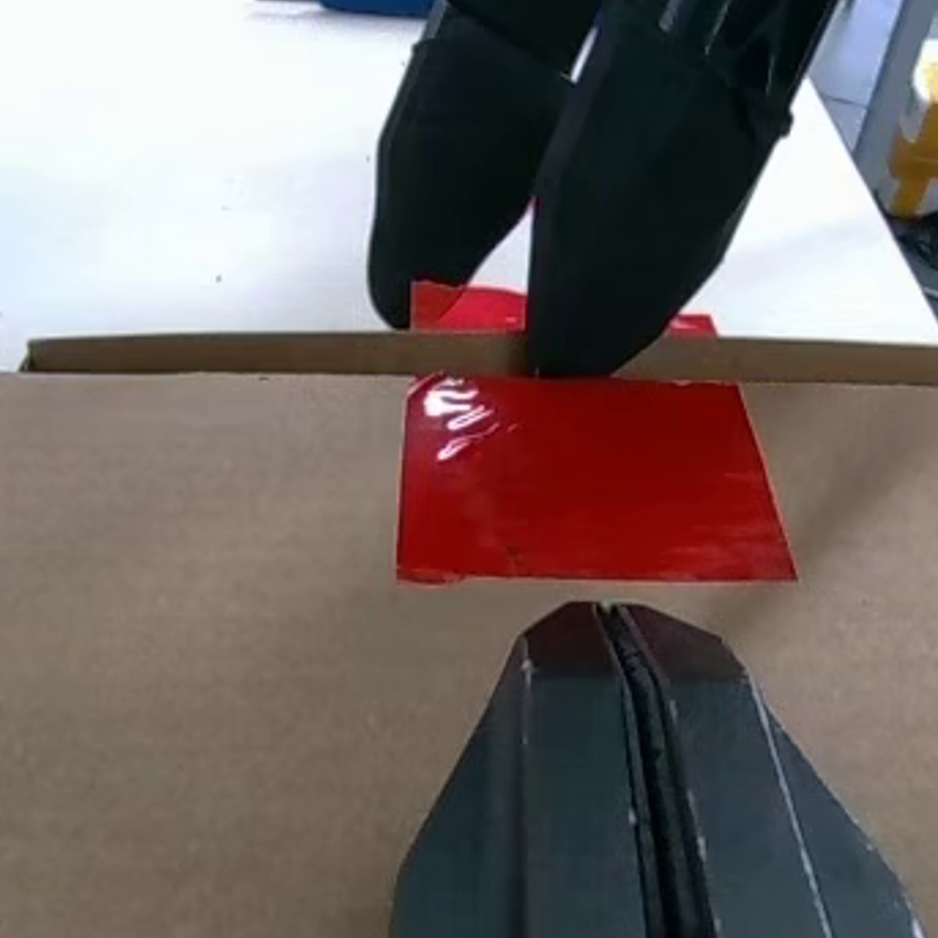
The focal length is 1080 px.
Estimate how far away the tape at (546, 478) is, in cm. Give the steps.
Real span: about 4.3 cm
Endpoints: (400, 478), (767, 478)
Span in the image = 767 - 400 = 367 px
Depth = focal length * real span / span in the image = 1080 * 4.3 / 367 = 12.7 cm
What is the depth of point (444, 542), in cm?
11.8
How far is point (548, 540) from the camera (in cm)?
11.8
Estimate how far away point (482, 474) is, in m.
0.125
